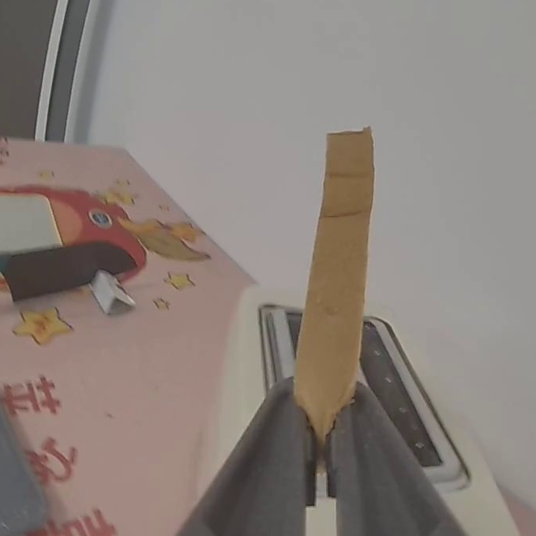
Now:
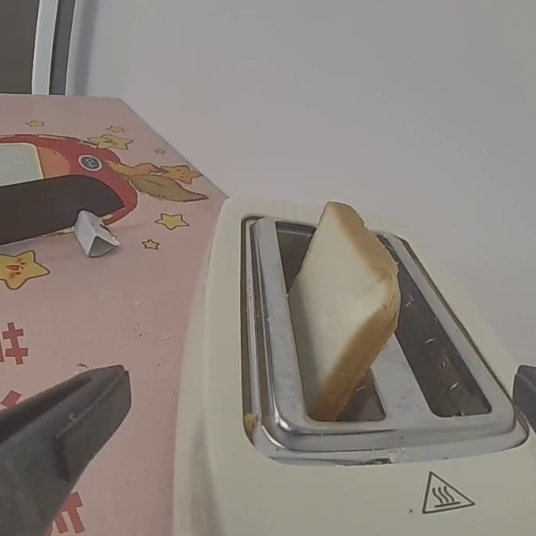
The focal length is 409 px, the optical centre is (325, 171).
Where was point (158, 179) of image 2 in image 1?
[163, 237]
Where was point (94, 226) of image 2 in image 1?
[111, 287]
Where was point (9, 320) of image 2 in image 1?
[40, 374]
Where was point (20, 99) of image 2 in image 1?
[29, 146]
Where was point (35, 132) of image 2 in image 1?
[47, 183]
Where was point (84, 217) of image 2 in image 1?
[101, 277]
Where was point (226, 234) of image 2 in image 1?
[247, 320]
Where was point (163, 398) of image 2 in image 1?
[182, 445]
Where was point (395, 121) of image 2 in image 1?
[383, 205]
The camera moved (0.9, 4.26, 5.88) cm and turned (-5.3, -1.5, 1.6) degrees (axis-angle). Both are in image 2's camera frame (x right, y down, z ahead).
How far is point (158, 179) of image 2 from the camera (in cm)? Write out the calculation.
Same point in image 1: (163, 237)
Lens distortion: too large to triangulate
Depth by eye: about 59.0 cm
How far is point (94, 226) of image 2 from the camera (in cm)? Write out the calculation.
Same point in image 1: (111, 287)
Lens distortion: too large to triangulate
Depth by eye: about 39.6 cm
